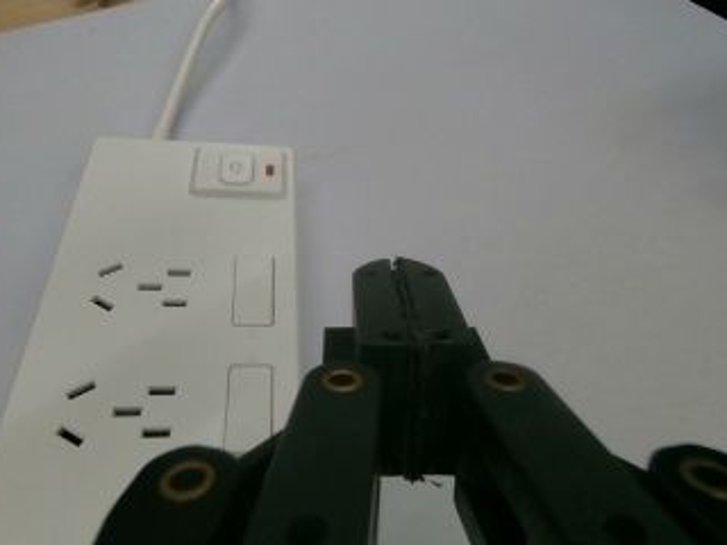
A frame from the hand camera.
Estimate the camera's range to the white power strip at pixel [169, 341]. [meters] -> Approximately 0.155 meters.
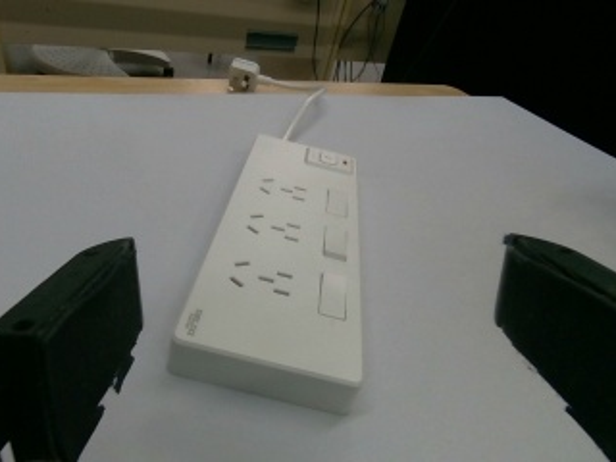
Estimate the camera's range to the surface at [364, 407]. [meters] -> Approximately 0.197 meters.
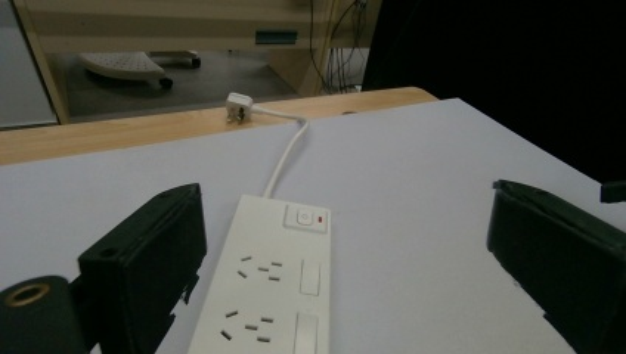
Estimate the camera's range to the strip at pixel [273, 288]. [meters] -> Approximately 0.226 meters.
